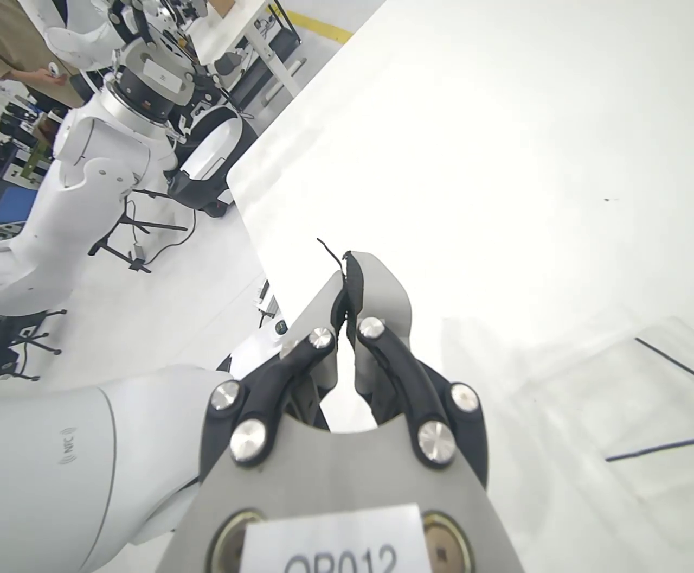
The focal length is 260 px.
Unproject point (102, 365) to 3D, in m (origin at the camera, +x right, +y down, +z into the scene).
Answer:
(-2.258, 0.826, 2.166)

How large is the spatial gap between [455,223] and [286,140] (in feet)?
1.304

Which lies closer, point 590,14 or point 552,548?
point 552,548

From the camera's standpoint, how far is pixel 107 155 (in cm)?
33.3

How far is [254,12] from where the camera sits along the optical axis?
1.072 metres

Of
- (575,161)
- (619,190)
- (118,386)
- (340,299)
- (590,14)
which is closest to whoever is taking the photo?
(340,299)

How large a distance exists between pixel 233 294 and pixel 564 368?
65.04 inches

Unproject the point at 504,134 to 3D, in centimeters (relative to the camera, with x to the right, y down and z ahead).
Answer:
(18.1, -16.6, 28.7)

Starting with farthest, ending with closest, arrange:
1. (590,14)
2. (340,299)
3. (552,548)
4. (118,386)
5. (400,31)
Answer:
1. (400,31)
2. (118,386)
3. (590,14)
4. (552,548)
5. (340,299)

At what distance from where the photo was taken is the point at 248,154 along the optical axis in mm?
557

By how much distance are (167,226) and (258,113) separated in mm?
1285

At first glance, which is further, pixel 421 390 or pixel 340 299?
pixel 340 299

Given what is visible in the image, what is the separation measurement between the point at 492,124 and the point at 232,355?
3.118 ft

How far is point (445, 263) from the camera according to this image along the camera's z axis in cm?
27.5

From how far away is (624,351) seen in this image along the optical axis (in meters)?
0.191

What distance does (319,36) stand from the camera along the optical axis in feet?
6.362

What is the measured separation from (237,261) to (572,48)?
67.10 inches

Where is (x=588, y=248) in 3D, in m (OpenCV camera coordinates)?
(0.214, -0.024, 0.219)

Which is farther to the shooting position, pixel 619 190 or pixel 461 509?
pixel 619 190

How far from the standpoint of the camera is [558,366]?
0.675 ft

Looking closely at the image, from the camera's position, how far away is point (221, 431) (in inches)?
2.49

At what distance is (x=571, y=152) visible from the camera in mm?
248

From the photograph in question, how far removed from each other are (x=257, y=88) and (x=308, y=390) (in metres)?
2.923
